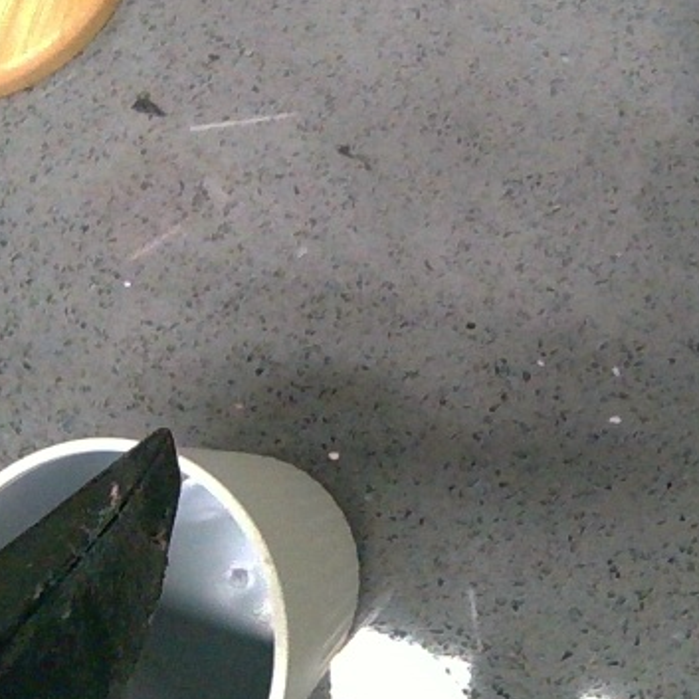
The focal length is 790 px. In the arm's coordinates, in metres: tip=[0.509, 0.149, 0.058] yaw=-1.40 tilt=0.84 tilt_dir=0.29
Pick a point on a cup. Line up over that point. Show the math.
Cup: at (224, 597)
Going straight down, the gripper lands at: (504, 498)
Offset right in the image ≈ -0.086 m
Offset up in the image ≈ -0.031 m
Image right, in the arm's axes = (cos(yaw), sin(yaw)) = (cos(-1.40), sin(-1.40)) = (0.170, -0.985)
Image up, in the arm's axes = (-sin(yaw), cos(yaw)) = (0.985, 0.170)
Move = offset right × image right + offset up × image up = -0.086 × (0.170, -0.985) + (-0.031) × (0.985, 0.170) = (-0.045, 0.079) m
New position = tip + move = (0.509, 0.149) + (-0.045, 0.079) = (0.464, 0.228) m
Distance to move = √((-0.045)² + 0.079²) = 0.091 m
Lined up to begin with (within 0.02 m)? 0.091 ≥ 0.02, so no
